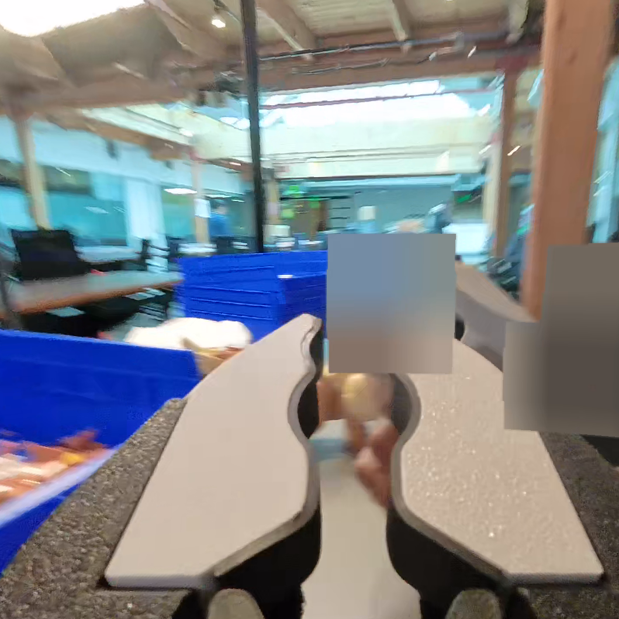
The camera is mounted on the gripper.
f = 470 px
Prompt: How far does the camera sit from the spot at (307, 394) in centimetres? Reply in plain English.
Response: That's 9.8 cm.

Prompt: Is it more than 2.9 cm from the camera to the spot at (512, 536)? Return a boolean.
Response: true

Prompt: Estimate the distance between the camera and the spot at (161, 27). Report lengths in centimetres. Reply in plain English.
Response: Its depth is about 79.0 cm.

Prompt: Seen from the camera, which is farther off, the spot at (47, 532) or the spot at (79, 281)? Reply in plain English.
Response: The spot at (79, 281), by depth.

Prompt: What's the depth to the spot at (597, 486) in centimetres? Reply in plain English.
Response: Around 6.8 cm.

